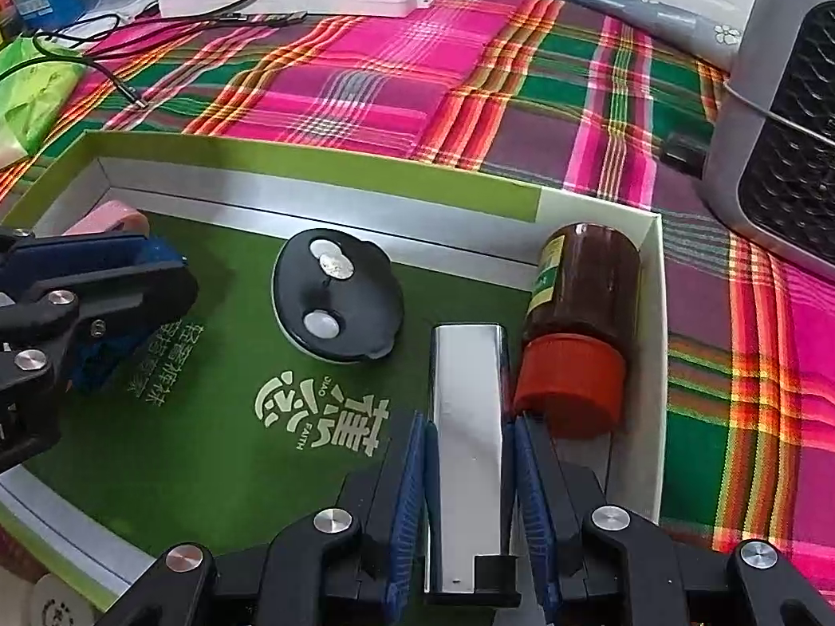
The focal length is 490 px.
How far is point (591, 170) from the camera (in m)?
0.206
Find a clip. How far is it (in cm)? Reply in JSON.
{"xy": [109, 218], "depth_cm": 14.7}
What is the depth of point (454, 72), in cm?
25.8
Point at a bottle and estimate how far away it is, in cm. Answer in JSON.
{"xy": [584, 293], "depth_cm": 12.6}
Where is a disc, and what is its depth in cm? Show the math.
Location: (336, 305)
Edges: (273, 275), (403, 319)
Span in the image = sqrt((403 - 273)^2 + (319 - 275)^2) = 137 px
Real span ≈ 4.0 cm
Distance = focal length * real span / span in the image = 490 * 4.0 / 137 = 14.3 cm
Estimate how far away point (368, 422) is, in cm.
13.2
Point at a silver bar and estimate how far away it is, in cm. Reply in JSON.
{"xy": [468, 438], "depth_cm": 12.2}
